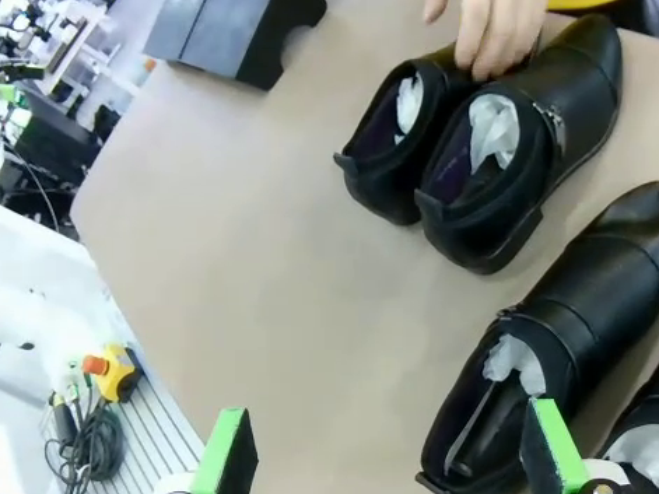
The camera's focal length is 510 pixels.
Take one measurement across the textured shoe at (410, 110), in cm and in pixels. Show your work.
Real span ≈ 15.3 cm
Endpoints: (367, 208), (437, 51)
Span in the image = √((437 - 367)² + (208 - 51)²) = 172 px
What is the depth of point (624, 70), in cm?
40.5
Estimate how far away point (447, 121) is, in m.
0.42
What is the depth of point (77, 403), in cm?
85.1
